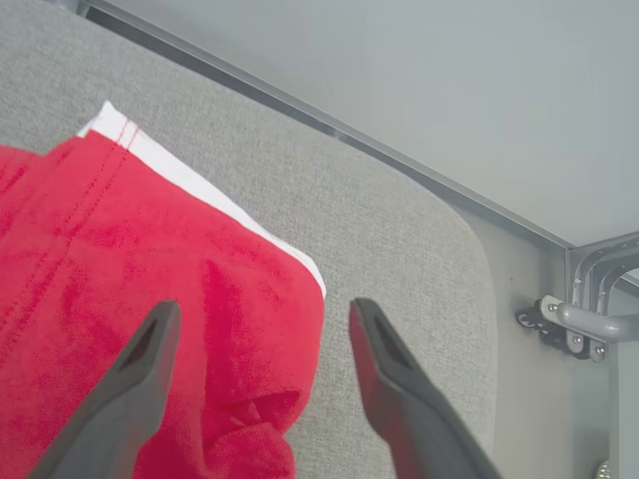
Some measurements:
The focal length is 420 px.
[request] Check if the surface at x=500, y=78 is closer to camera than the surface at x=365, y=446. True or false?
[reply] False.
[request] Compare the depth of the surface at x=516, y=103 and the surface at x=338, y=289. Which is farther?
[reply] The surface at x=516, y=103.
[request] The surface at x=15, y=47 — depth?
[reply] 0.183 metres.
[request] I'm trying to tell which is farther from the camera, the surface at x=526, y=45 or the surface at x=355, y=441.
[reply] The surface at x=526, y=45.
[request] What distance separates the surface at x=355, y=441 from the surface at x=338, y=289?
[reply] 0.080 metres.
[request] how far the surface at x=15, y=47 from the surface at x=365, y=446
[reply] 0.258 metres.
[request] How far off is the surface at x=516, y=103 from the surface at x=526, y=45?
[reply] 0.079 metres.
